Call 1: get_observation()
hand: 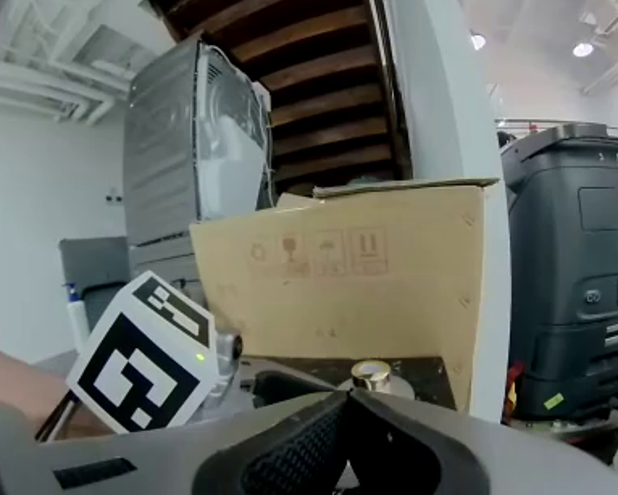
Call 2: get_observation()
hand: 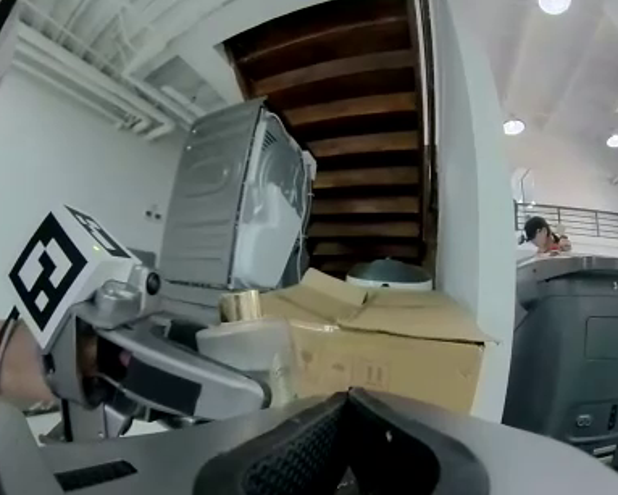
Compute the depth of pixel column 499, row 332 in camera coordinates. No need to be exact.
Around 44cm.
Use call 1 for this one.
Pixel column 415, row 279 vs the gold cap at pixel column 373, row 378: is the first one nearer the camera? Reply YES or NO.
NO.
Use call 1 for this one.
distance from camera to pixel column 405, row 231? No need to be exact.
I'd say 31cm.
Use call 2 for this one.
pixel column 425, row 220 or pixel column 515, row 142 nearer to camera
Should be pixel column 425, row 220.
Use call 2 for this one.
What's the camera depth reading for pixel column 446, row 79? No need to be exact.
111cm or so.
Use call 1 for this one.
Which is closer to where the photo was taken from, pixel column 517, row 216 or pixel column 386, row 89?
I'd say pixel column 517, row 216.
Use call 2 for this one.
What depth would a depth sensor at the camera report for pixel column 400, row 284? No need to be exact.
It's roughly 120cm from the lens.
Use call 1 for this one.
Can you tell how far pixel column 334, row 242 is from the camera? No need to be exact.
Its depth is about 35cm.
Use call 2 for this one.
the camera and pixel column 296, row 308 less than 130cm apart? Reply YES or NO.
YES.
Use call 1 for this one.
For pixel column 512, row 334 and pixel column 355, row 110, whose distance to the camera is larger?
Pixel column 355, row 110 is further.
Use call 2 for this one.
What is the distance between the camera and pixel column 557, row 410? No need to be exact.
Roughly 37cm from the viewpoint.
